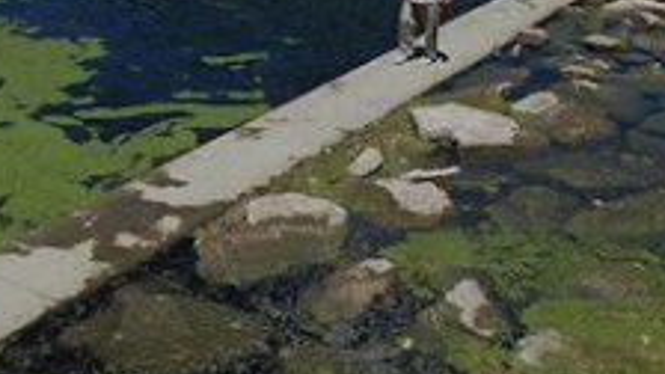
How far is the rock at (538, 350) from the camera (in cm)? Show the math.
Endpoints: (517, 362), (558, 331)
True size ≈ 32.1 cm
Apparent size = √((558 - 517)² + (362 - 331)²) = 51 px
Focal length ≈ 1200 px
Distance = focal length · true size / apparent size = 1200 · 32.1 / 51 = 755.3 cm
